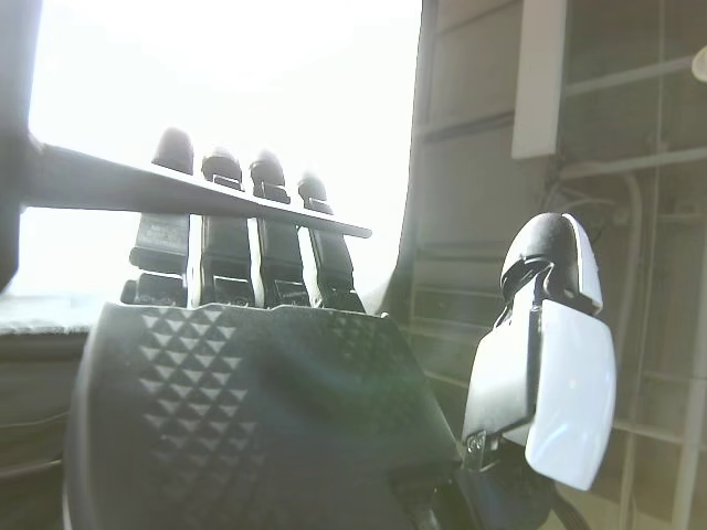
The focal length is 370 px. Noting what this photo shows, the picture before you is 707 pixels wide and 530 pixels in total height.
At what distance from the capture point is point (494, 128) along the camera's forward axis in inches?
88.19

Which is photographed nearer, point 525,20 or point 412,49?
point 412,49

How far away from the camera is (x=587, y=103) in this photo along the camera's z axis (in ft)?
6.309

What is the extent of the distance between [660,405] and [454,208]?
5.346 ft

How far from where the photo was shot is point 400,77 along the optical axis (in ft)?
2.223

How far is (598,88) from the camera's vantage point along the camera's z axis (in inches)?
74.19

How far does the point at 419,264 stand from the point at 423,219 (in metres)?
0.321

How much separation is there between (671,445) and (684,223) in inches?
46.73

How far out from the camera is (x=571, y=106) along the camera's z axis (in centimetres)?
196.1

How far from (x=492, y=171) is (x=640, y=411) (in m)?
1.622

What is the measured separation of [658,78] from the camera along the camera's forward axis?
174.9 centimetres

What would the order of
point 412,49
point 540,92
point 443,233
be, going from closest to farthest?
point 412,49 → point 540,92 → point 443,233

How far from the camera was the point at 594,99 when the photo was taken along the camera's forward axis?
1.903m

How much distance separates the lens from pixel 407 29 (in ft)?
2.243

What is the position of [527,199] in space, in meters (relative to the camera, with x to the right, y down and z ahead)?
(0.949, -0.538, 2.146)

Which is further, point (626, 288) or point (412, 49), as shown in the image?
point (626, 288)

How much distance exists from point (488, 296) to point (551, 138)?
3.164 feet

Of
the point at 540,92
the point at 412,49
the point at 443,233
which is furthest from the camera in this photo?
the point at 443,233

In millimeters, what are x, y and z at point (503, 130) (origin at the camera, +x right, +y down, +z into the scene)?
(830, -966, 2202)

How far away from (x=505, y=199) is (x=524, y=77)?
0.651 m

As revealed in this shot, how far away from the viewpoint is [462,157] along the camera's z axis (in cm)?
238.6

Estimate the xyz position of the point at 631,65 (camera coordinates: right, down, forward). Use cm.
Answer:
(133.7, -113.4, 178.9)
